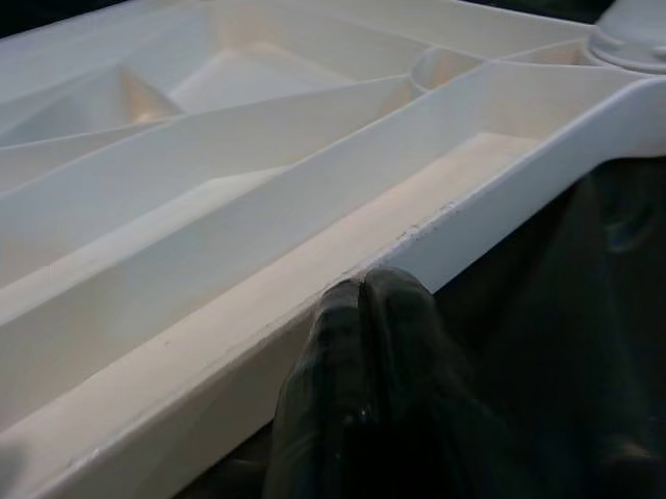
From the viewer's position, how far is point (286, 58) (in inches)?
9.22

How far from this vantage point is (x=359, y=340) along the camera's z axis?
0.07 m

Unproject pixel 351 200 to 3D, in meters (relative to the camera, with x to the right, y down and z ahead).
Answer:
(0.006, -0.015, 0.146)

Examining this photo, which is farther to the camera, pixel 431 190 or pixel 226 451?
pixel 431 190

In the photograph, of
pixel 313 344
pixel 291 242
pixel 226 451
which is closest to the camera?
pixel 313 344

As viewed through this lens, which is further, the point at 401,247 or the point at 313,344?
the point at 401,247

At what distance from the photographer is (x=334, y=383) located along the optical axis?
0.06m

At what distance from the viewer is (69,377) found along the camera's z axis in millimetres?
107

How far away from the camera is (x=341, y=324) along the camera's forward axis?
7.1 centimetres

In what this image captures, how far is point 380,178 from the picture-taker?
0.15 meters

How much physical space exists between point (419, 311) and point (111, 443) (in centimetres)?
6.0

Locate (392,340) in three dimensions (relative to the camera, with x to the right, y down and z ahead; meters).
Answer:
(0.009, 0.015, 0.066)

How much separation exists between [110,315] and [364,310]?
70 millimetres

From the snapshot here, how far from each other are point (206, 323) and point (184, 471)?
38 millimetres

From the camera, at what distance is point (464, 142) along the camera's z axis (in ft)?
0.56

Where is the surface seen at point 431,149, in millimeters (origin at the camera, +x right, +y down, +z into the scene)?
(38, -36, 161)

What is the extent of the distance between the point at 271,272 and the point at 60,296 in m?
0.06

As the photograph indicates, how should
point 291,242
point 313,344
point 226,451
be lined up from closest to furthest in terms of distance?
point 313,344 < point 226,451 < point 291,242

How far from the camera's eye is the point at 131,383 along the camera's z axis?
107 mm

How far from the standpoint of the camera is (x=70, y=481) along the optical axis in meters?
0.07

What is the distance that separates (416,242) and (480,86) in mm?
93

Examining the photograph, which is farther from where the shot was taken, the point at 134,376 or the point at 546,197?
the point at 546,197

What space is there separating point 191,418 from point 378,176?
0.326 feet
